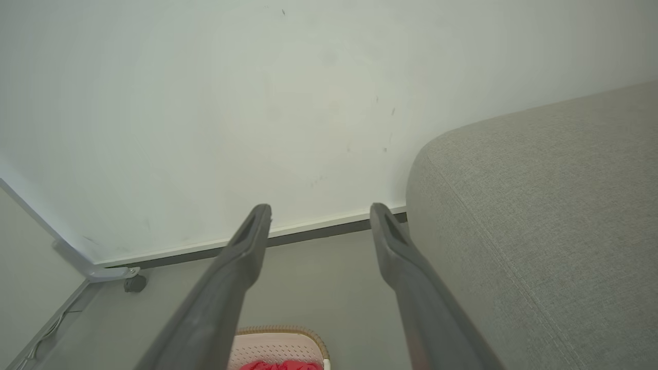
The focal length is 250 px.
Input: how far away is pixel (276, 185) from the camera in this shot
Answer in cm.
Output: I'd estimate 67.8 cm.
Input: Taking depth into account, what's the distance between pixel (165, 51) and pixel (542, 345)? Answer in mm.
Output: Roughly 726 mm in a straight line.
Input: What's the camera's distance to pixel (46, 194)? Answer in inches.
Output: Looks like 28.5 in.
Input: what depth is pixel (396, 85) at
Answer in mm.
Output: It's roughly 535 mm from the lens.
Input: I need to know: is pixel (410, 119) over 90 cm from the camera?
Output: No
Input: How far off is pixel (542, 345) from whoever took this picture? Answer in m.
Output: 0.188 m, roughly.
